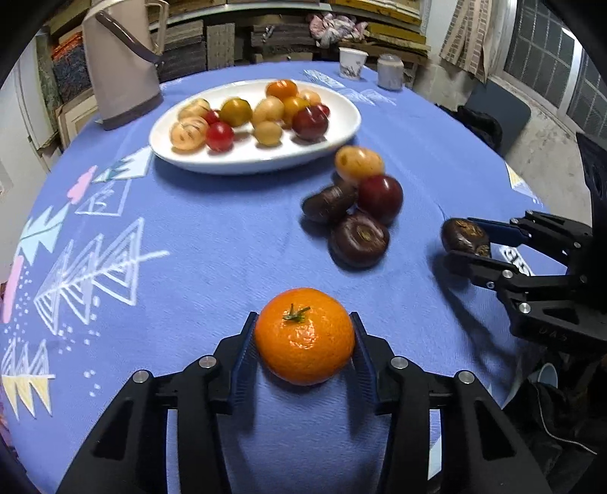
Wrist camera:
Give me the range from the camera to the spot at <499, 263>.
roughly 4.3 in

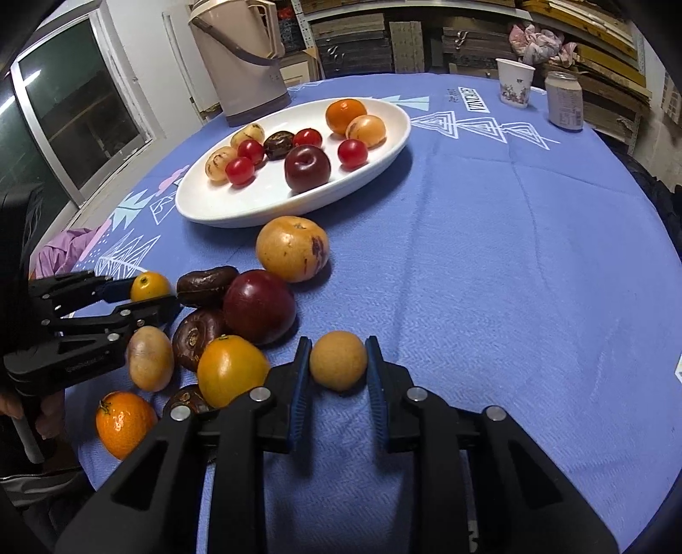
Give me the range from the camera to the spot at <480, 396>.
roughly 4.0 in

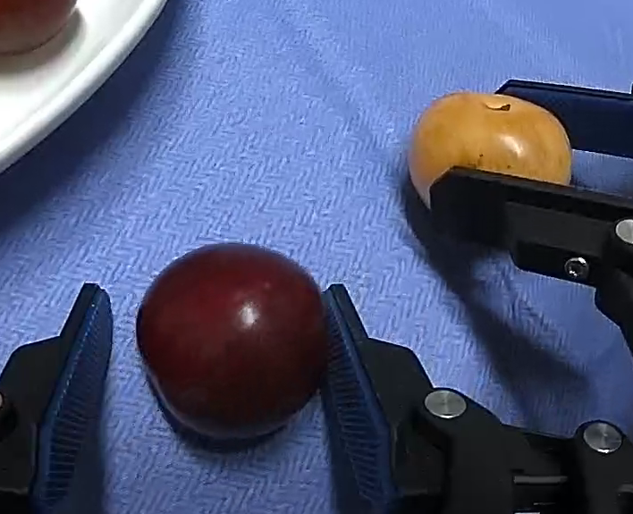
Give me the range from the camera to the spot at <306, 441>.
roughly 4.9 in

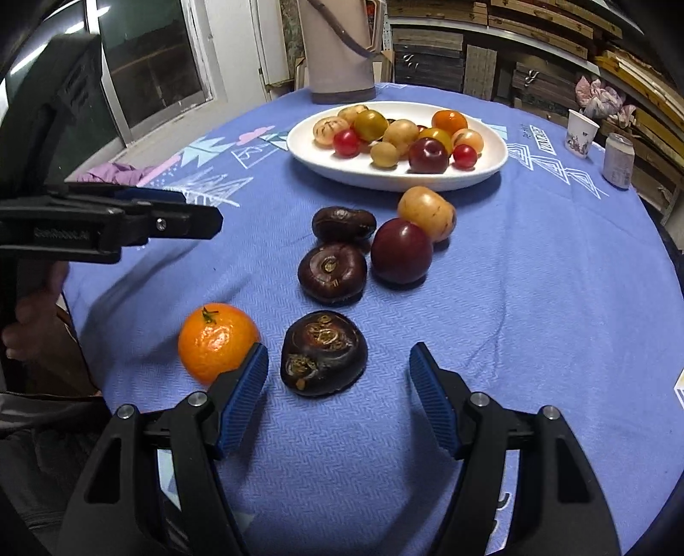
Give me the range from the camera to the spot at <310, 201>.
roughly 9.3 in

